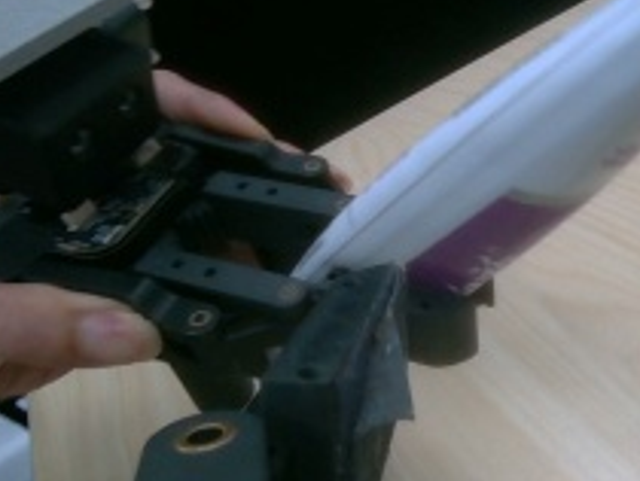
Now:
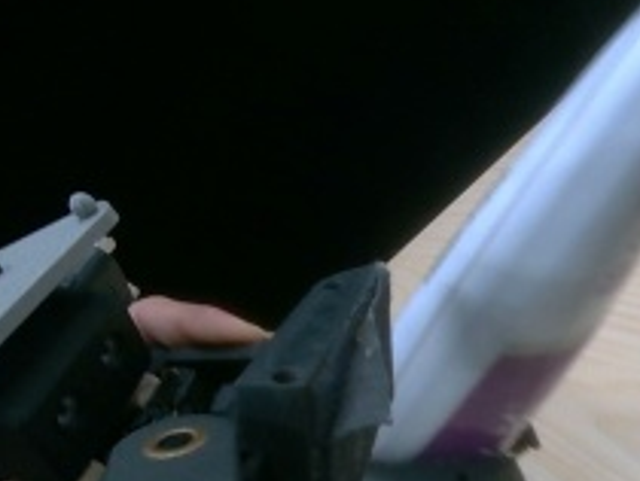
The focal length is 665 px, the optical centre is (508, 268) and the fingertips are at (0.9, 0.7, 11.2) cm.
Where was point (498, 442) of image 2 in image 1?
[466, 283]
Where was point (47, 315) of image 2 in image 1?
[82, 47]
